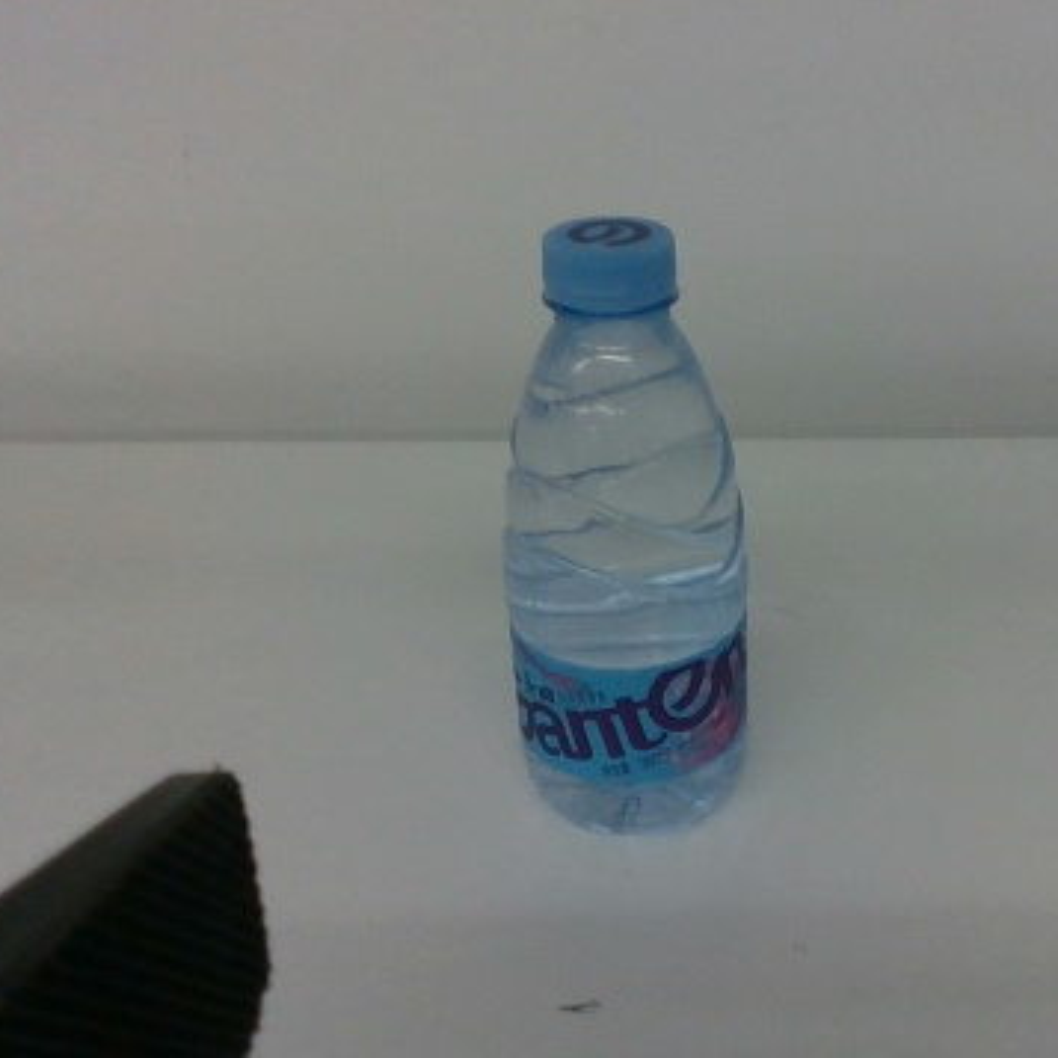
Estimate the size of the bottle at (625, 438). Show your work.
True size ~ 16.1 cm
Endpoints: (625, 217), (625, 831)
Apparent size = 831 - 217 = 614 px
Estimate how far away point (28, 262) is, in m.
0.596
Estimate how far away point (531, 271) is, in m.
0.594
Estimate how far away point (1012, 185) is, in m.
0.572
